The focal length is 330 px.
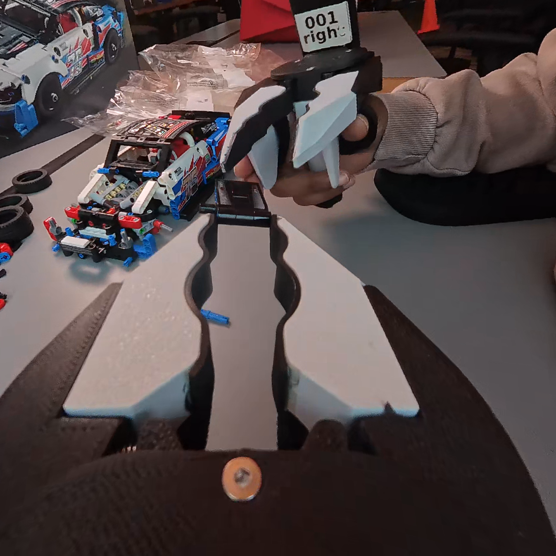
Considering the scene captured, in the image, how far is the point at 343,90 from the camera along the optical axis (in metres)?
0.191

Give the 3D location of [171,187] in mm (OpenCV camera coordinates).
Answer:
(-106, -91, 311)

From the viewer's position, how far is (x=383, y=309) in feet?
0.299

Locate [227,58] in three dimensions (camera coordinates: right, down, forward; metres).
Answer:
(-0.088, -0.380, 0.535)

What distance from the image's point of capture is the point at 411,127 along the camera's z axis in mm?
298

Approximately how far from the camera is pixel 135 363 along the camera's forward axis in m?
0.071

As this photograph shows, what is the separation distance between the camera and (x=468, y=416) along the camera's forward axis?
69mm

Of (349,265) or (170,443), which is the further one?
(349,265)

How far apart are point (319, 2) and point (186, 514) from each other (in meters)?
0.296

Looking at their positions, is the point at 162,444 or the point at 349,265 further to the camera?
the point at 349,265

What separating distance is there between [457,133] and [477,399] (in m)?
0.308

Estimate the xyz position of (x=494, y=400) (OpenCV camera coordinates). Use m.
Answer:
(0.119, 0.066, 0.207)

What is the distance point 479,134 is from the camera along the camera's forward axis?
31.2 cm

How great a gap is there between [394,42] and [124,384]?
3.427 feet

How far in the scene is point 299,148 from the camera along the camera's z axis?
163mm

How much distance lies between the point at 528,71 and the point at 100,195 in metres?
0.426

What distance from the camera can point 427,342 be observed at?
0.273ft

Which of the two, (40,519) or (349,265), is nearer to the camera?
(40,519)

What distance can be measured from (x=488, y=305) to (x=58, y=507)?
0.906ft

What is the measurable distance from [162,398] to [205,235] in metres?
0.063

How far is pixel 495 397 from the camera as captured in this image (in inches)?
8.19
